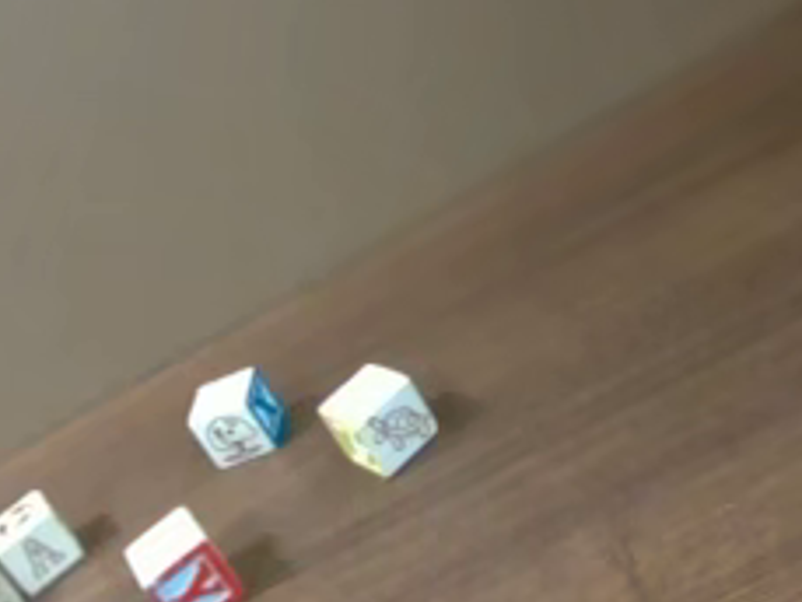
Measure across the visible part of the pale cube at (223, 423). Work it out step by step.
Actual size ≈ 4.1 cm
Endpoints: (193, 435), (278, 402)
Size in pixels = sqrt((278 - 193)^2 + (435 - 402)^2) = 91 px
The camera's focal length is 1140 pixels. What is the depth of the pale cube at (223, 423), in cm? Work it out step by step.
Depth = focal length * actual size / size in pixels = 1140 * 4.1 / 91 = 51.4 cm
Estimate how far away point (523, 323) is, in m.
0.50
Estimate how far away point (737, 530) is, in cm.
34.0
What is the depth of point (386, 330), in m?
0.56
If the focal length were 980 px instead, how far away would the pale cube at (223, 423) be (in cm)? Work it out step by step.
Depth = focal length * actual size / size in pixels = 980 * 4.1 / 91 = 44.2 cm
